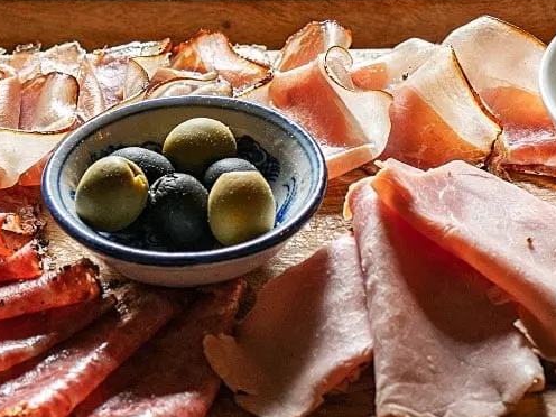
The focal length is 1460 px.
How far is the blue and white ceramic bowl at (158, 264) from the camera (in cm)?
164.8
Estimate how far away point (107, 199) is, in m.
1.572
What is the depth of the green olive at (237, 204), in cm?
157.3
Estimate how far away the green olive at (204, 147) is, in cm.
165.1
